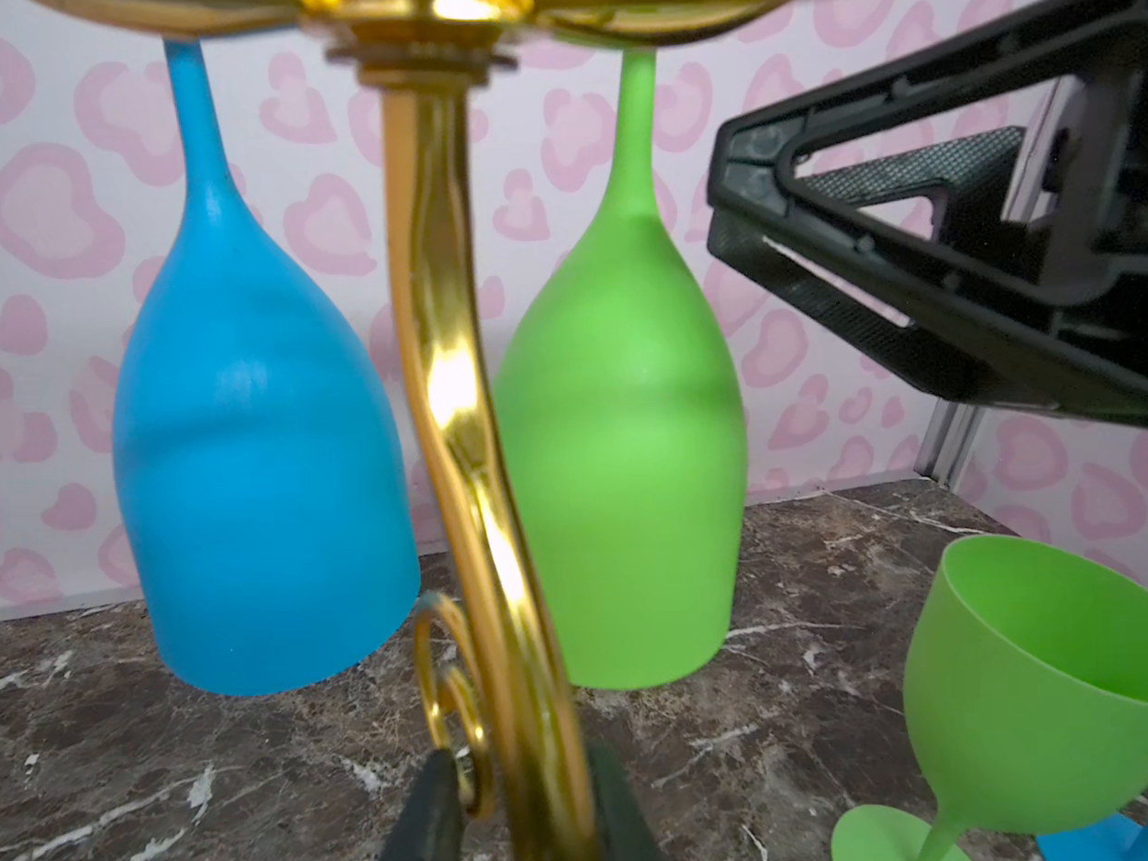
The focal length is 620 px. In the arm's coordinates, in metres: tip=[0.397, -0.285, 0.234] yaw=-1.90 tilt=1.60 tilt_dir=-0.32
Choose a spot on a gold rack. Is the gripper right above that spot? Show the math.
Gold rack: pixel (425, 6)
Where the gripper would land: (509, 786)
Gap right in the image ≈ -0.015 m
Gap up in the image ≈ 0.009 m
Image right, in the arm's axes = (cos(yaw), sin(yaw)) = (cos(-1.90), sin(-1.90)) = (-0.323, -0.946)
Image up, in the arm's axes = (-sin(yaw), cos(yaw)) = (0.946, -0.323)
Move = gap right × image right + gap up × image up = -0.015 × (-0.323, -0.946) + 0.009 × (0.946, -0.323) = (0.013, 0.011) m
Goal = tip + move = (0.397, -0.285) + (0.013, 0.011) = (0.410, -0.274) m
Length of the move = √(0.013² + 0.011²) = 0.017 m
Lined up (within 0.02 m)? 0.017 < 0.02, so yes
